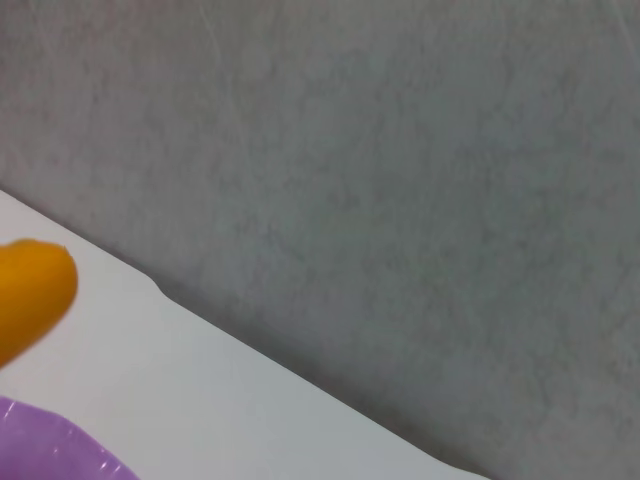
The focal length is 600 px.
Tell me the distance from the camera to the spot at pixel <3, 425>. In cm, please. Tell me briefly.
It's roughly 27.3 cm from the lens.

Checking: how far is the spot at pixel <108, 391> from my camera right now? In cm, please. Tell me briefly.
Estimated at 43.5 cm.

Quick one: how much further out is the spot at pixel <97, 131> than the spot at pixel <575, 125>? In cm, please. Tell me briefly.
My estimate is 19.5 cm.

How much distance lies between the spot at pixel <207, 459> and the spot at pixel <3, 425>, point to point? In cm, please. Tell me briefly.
Around 16.1 cm, point to point.

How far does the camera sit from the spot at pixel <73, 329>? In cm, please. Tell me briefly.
Its depth is about 50.3 cm.

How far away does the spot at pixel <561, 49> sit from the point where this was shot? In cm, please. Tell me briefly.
I'd say 51.3 cm.

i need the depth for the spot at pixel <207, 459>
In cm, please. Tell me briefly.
Looks like 40.6 cm.

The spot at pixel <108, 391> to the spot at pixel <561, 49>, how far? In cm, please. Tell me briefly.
My estimate is 45.0 cm.

